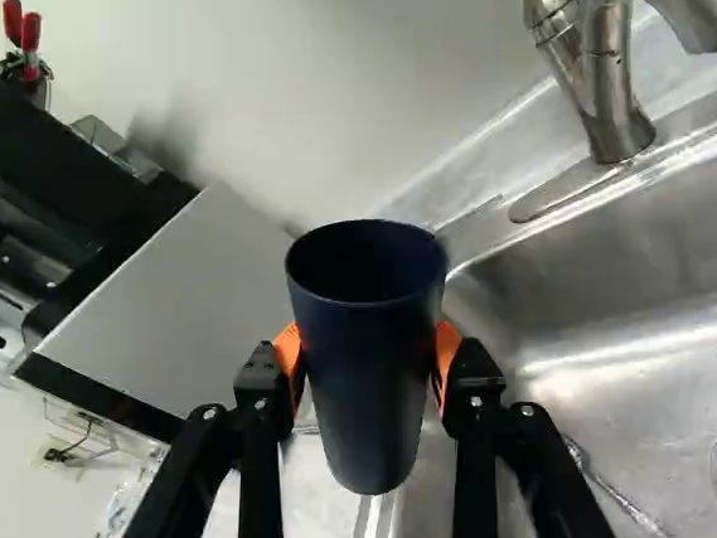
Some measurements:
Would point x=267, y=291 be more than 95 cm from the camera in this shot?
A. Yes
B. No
B.

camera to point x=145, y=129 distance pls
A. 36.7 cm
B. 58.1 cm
B.

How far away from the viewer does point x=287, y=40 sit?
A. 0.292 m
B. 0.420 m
B.

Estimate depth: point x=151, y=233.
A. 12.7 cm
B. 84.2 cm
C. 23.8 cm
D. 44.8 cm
D.

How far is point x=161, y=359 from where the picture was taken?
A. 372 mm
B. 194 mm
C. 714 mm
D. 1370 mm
A.

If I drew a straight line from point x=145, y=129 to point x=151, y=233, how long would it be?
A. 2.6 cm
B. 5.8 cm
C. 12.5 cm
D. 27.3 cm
D.

